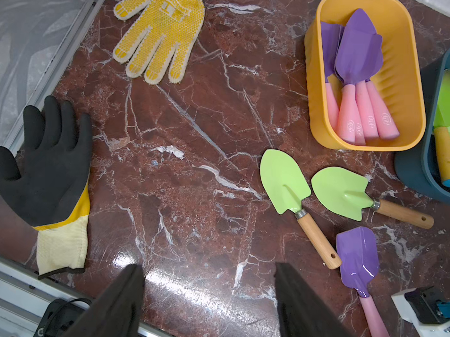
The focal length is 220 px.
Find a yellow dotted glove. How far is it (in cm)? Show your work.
Position in the image: (165, 30)
Edges: (115, 6), (200, 29)
Size in the image = sqrt((200 - 115)^2 + (29 - 6)^2) = 88 px
Physical size ≈ 15.2 cm
Distance = focal length * physical size / size in the image = 220 * 15.2 / 88 = 38.0 cm
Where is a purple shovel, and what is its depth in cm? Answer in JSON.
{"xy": [355, 242], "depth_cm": 34.6}
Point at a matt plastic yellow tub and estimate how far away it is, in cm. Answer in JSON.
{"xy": [396, 79], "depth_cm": 36.9}
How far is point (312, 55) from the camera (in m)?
0.363
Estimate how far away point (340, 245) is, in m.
0.340
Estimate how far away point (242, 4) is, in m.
0.406
